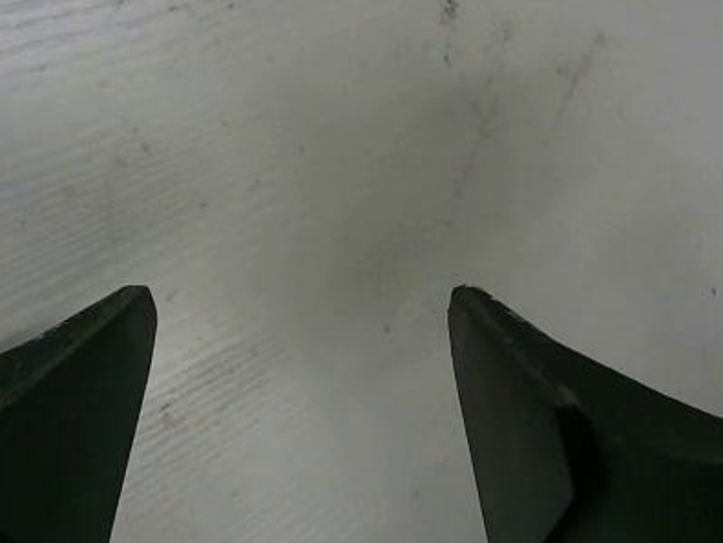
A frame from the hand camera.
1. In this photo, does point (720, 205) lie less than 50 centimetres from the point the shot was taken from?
Yes.
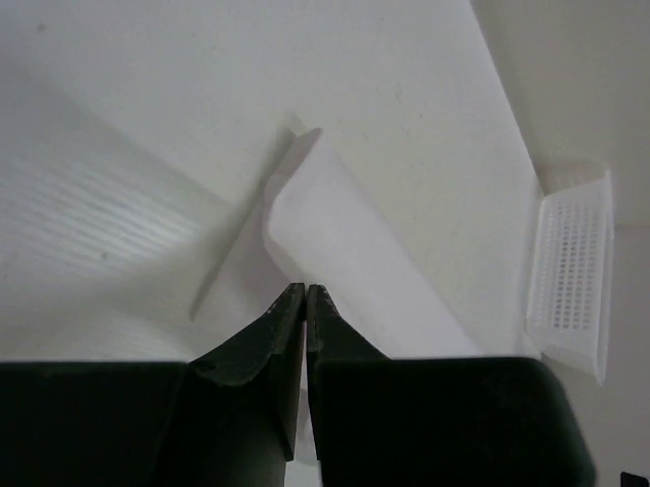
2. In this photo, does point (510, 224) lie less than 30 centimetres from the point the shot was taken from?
No.
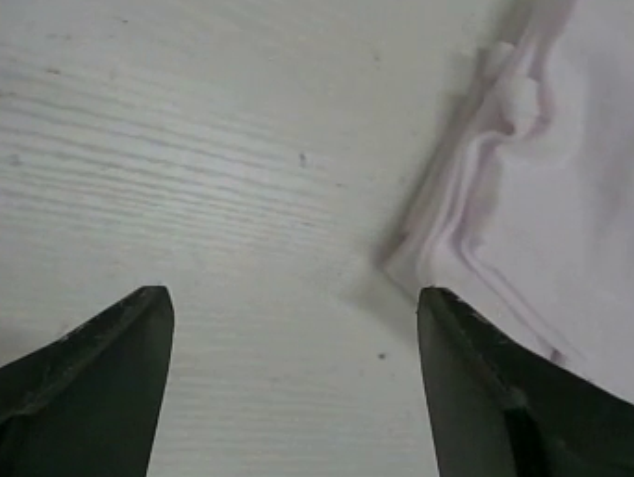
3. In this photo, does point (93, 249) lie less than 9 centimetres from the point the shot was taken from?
No.
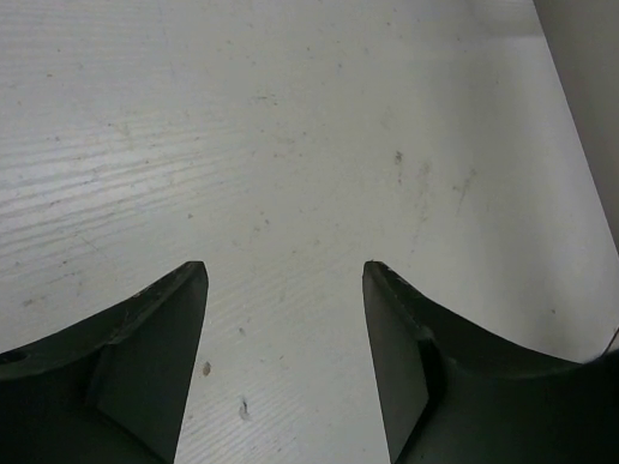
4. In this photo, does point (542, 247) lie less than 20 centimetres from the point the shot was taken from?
No.
